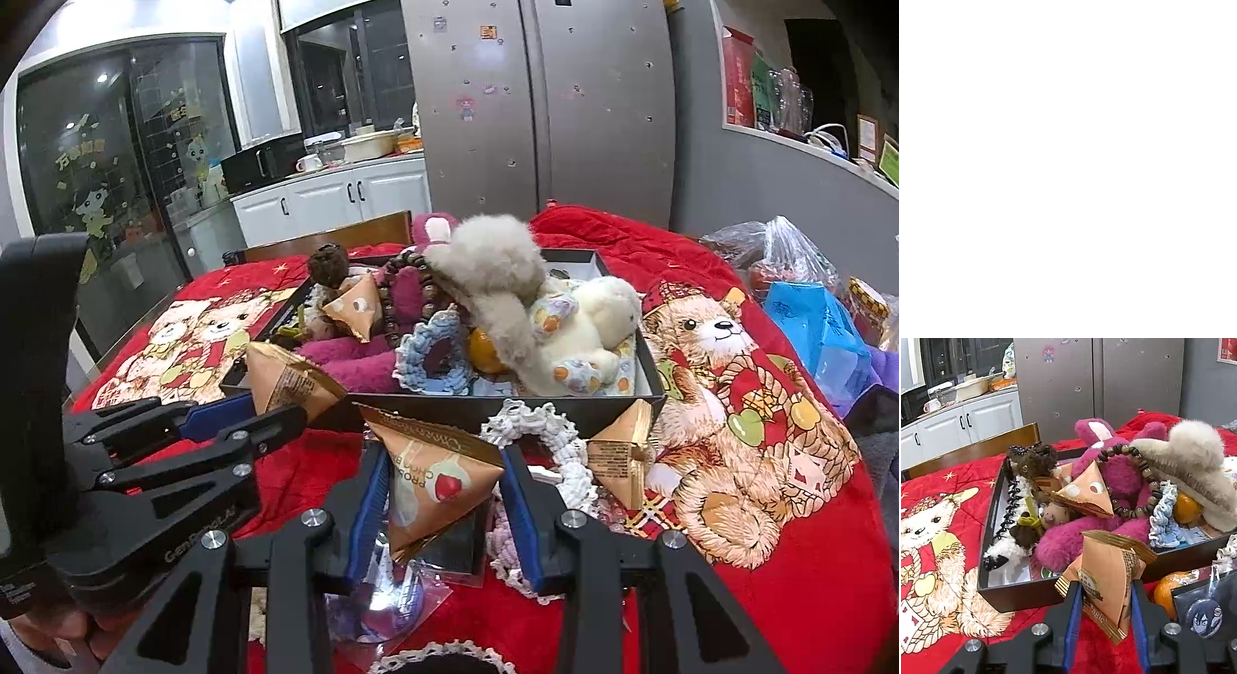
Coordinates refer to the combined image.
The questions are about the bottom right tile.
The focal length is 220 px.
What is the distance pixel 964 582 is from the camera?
0.654 feet

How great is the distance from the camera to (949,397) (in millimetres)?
1524

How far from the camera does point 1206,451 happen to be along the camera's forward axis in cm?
15.4

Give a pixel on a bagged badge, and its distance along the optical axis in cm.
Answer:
[1210, 608], 12.3 cm

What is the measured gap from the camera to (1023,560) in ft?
0.66

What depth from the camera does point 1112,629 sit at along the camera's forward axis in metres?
0.10

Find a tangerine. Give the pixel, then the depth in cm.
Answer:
[1164, 590], 14.3 cm

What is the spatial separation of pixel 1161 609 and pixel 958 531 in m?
0.26

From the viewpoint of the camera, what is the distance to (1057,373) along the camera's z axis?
978mm

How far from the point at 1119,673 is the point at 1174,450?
0.603ft

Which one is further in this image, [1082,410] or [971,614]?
[1082,410]

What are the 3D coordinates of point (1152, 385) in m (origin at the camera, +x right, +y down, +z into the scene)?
(0.416, -0.669, 1.021)

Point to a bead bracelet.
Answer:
(1148, 474)

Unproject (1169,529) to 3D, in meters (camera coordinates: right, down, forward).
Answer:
(0.094, 0.022, 0.194)

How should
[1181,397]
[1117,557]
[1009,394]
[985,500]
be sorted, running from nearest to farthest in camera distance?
[1117,557], [985,500], [1181,397], [1009,394]

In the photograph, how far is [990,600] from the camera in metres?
0.16

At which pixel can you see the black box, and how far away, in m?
[1025, 597], 0.159 m

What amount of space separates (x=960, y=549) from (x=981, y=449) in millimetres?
388

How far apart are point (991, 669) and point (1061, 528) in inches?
5.07

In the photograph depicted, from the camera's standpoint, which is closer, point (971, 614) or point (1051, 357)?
point (971, 614)

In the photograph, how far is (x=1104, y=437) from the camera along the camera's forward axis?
28.9 cm

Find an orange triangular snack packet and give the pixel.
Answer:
[1109,576]

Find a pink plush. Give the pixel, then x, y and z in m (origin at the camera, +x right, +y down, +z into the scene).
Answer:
(1112, 474), at (0.043, -0.032, 0.219)
